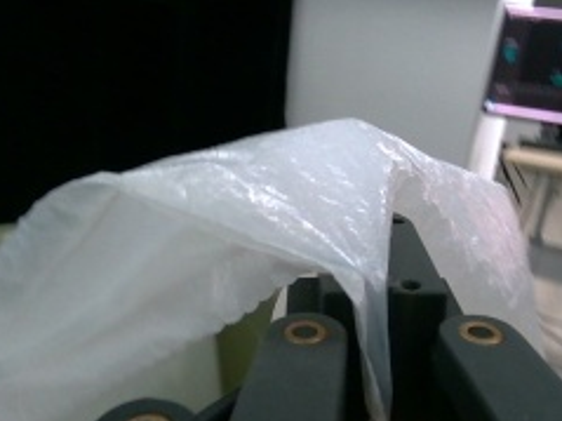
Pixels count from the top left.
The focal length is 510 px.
Measured from the camera, the surface at [429, 74] is 1.71 m away.
The real-world distance between the surface at [480, 62] and the surface at [525, 165] is approximately 0.43 m.
The distance from the surface at [440, 88] to the surface at [429, 74] is 0.06 m.
By my estimate, the surface at [142, 154] is 1.67 m from the camera.
Between the surface at [525, 165] and the surface at [480, 62], the one lying at greater depth is the surface at [480, 62].
The surface at [85, 161] appears at a camera distance of 1.53 m.
Between the surface at [142, 154] and the surface at [85, 161], the distance is 0.19 m.
Along the camera's viewing axis, the surface at [558, 365] is 1.70 m out.
